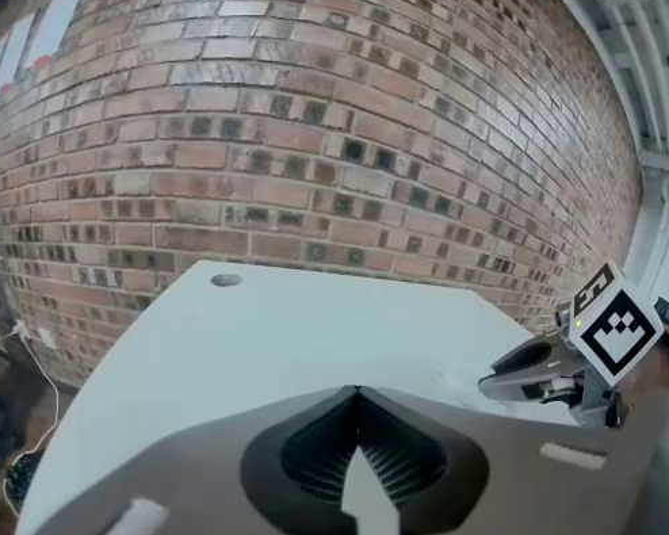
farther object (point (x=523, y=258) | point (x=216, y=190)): point (x=523, y=258)
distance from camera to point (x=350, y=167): 0.43 m
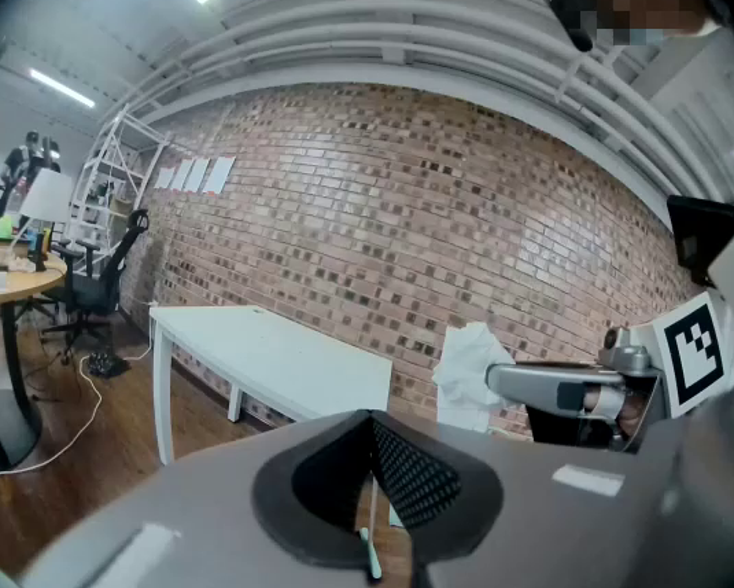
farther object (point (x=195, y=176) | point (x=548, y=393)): point (x=195, y=176)
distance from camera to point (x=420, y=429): 0.08 m
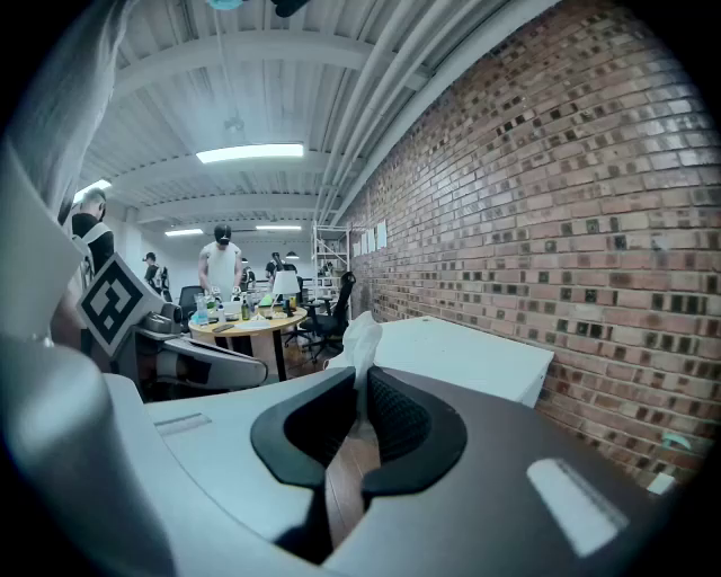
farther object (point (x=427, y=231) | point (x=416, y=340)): point (x=427, y=231)
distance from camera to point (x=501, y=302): 0.67 m
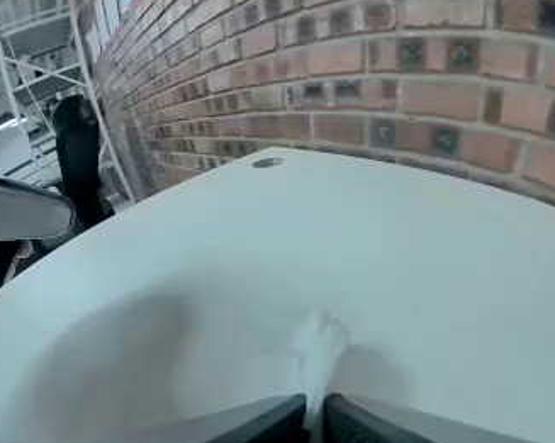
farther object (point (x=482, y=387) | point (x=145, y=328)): point (x=145, y=328)
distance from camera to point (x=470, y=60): 0.25 m
